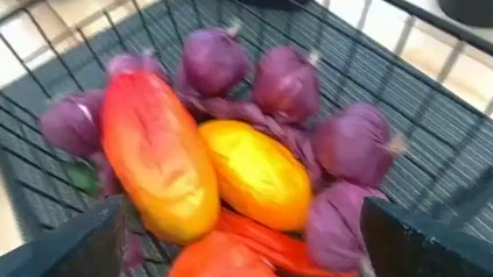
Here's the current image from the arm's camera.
Question: Would the right arm have the shorter reach to the red-yellow pepper at pixel 154,161, if arms stood at the photo's left and right edges?
Answer: No

Question: Poking the yellow fruit at pixel 259,171 so it drifts away from the red-yellow pepper at pixel 154,161: left or right side, as the camera sees it?
Answer: Left

